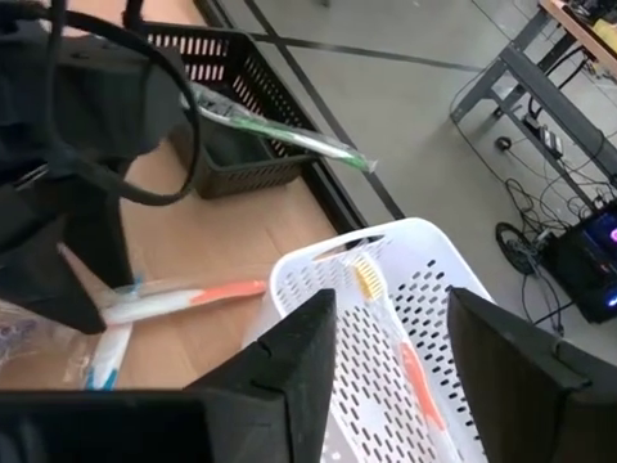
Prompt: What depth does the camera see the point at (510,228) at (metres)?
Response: Approximately 2.11 meters

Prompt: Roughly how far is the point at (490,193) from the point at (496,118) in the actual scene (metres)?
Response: Approximately 0.99 meters

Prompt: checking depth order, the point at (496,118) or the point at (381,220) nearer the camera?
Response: The point at (381,220)

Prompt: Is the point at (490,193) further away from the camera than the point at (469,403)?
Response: Yes

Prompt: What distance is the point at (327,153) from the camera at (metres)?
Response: Approximately 0.33 meters

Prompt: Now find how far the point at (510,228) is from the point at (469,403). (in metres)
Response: Approximately 2.28 meters

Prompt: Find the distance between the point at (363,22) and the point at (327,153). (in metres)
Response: Approximately 2.97 meters

